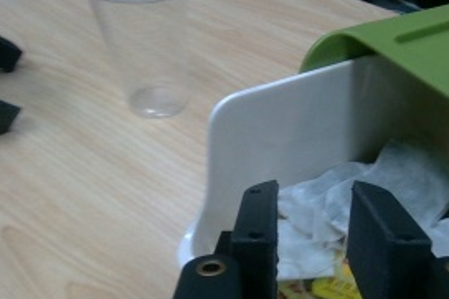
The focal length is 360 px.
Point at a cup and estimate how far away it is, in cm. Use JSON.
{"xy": [141, 22], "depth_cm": 21.8}
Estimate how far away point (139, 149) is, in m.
0.260
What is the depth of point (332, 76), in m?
0.133
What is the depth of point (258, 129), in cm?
12.9
